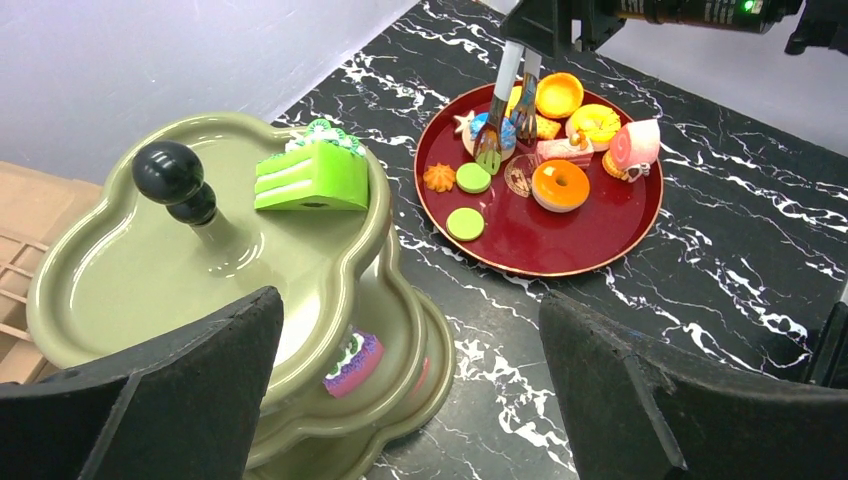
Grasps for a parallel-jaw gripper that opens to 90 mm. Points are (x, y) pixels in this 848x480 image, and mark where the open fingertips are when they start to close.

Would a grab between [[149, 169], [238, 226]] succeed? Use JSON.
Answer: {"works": true}

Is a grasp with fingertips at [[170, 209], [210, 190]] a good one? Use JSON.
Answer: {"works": false, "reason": "too_narrow"}

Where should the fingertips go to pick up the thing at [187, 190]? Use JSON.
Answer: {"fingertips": [[138, 246], [236, 156]]}

